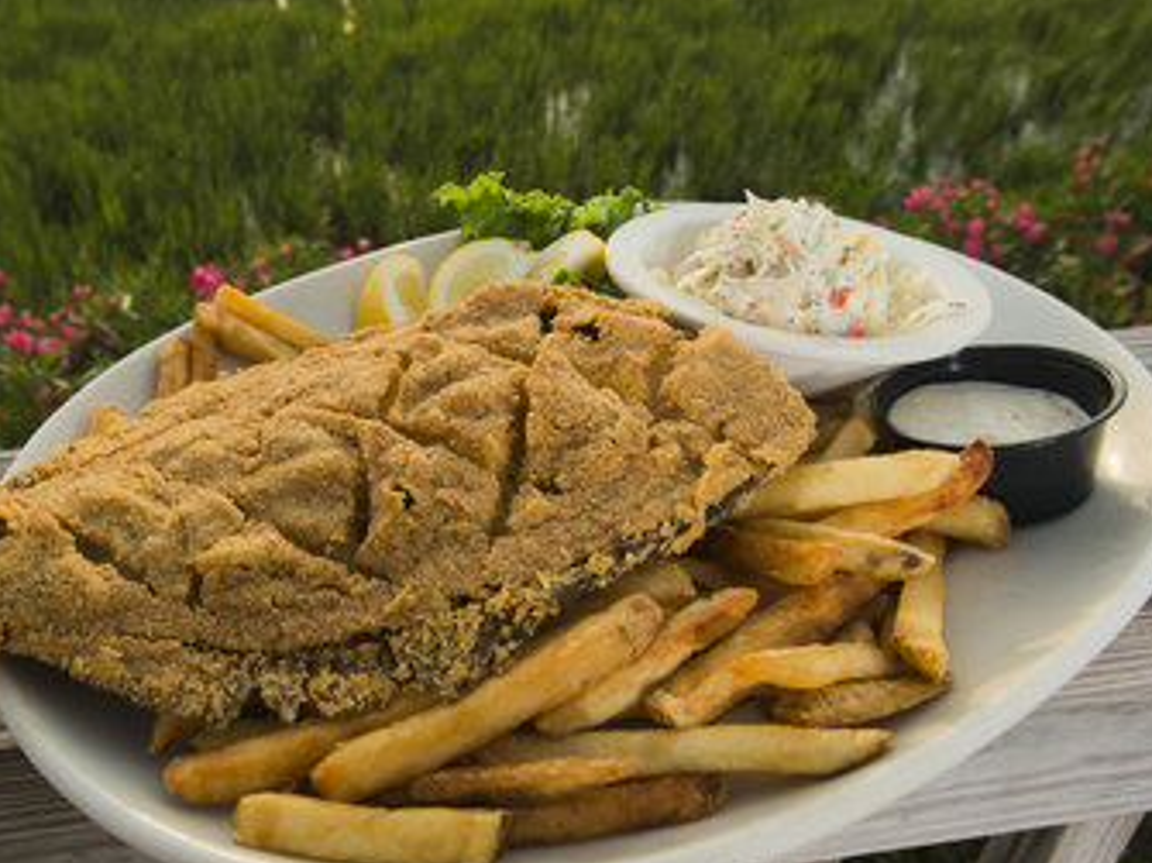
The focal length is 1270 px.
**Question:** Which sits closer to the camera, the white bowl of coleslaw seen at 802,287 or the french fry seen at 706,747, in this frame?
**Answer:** the french fry

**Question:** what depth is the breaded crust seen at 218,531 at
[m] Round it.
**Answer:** 0.31 m

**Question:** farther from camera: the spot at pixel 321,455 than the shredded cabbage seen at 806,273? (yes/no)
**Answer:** no

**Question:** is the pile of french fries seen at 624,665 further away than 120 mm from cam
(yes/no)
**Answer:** yes

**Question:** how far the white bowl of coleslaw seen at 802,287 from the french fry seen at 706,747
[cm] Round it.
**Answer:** 23 cm

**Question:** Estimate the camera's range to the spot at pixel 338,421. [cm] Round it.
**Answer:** 34 cm

